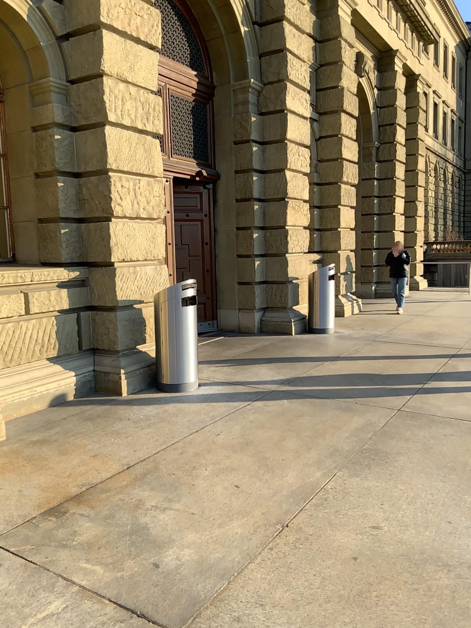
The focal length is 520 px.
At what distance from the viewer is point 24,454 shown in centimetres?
417

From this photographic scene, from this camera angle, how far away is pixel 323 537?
2941 millimetres

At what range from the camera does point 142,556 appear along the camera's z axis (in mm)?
2789

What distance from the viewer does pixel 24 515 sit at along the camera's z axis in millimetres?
3205

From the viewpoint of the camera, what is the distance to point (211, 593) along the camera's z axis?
98.3 inches

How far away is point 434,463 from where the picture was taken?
3.85m

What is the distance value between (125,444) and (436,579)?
2.66 m

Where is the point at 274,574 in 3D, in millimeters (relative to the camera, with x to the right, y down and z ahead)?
(204, 1351, 2635)

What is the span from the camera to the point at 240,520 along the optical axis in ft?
10.3

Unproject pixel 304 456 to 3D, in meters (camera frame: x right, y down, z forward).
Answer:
(0.55, 1.17, 4.07)

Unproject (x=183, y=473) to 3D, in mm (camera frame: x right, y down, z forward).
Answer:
(-369, 1217, 3809)

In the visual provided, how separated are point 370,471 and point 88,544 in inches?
78.8

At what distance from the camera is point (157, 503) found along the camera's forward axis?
11.0ft

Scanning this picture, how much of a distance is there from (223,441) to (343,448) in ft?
3.27

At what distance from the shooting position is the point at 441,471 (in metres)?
3.72
